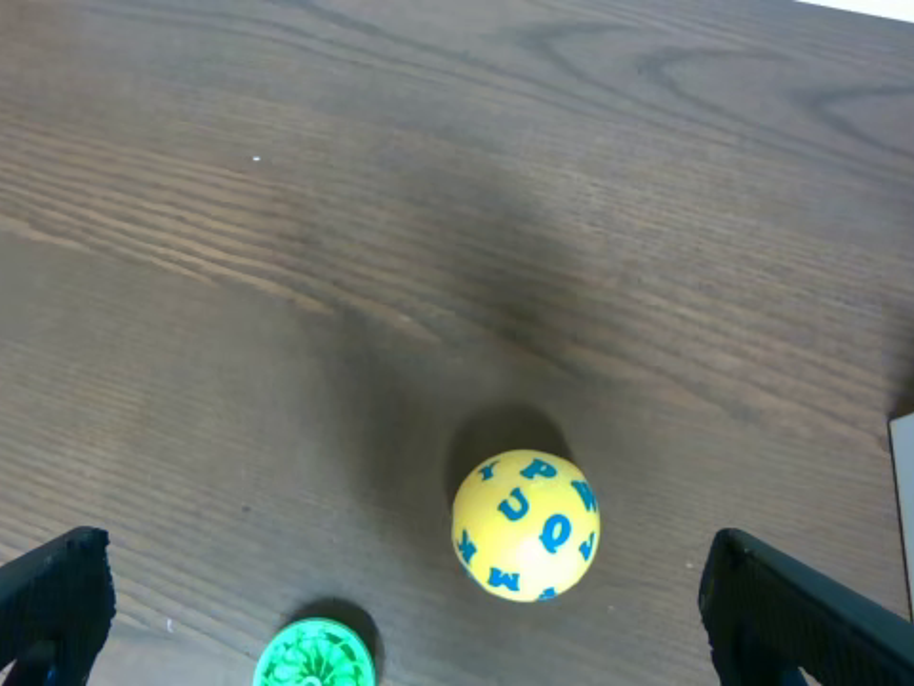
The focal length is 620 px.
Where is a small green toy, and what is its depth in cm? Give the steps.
Pixel: (315, 656)
Edges: (263, 651), (368, 651)
Size in the image = 368 - 263 = 105 px
Actual size: about 4.5 cm
Depth = focal length * actual size / size in the image = 620 * 4.5 / 105 = 26.6 cm
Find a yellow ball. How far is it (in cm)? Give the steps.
Pixel: (528, 521)
Edges: (526, 450), (526, 601)
Size in the image = 601 - 450 = 151 px
Actual size: about 6.2 cm
Depth = focal length * actual size / size in the image = 620 * 6.2 / 151 = 25.5 cm
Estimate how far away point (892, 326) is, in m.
0.357
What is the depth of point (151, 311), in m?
0.359
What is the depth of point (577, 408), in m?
0.337
